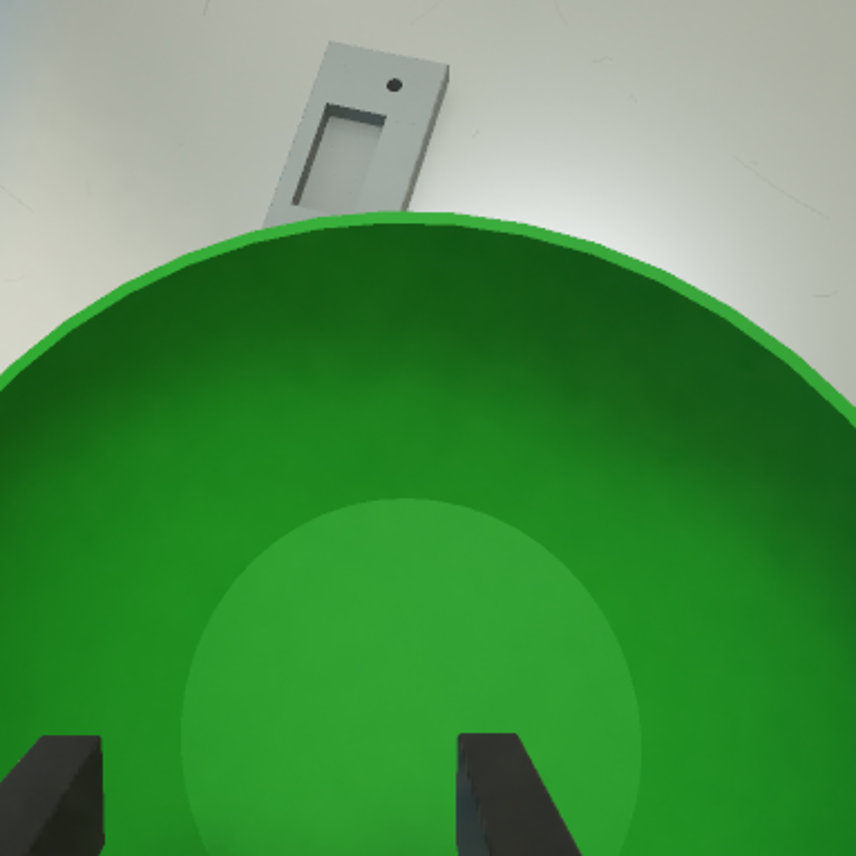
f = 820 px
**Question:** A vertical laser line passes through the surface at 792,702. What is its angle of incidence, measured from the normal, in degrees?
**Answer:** 54 degrees

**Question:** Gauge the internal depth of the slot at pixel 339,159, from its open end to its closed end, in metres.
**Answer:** 0.008 metres

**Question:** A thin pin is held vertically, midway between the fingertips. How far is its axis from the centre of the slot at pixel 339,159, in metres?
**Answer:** 0.179 metres

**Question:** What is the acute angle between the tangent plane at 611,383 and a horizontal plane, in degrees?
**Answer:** 63 degrees

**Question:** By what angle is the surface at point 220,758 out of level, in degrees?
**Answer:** 0 degrees

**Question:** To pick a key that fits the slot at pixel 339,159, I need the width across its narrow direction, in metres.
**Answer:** 0.022 metres

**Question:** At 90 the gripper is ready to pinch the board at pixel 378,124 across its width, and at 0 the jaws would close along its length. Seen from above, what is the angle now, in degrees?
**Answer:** 73 degrees

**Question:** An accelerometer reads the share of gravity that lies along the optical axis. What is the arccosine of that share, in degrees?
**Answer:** 13 degrees

